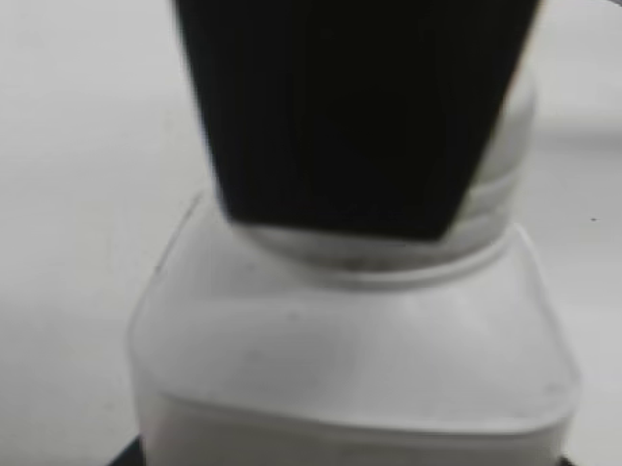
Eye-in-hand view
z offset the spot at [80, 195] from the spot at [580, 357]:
5.9 cm
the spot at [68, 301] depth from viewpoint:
20.8 cm
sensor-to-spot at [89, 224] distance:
24.3 cm
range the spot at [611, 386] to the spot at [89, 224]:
18.1 cm
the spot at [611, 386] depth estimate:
19.1 cm
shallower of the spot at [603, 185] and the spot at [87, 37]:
The spot at [603, 185]
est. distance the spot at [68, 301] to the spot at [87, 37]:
24.6 cm
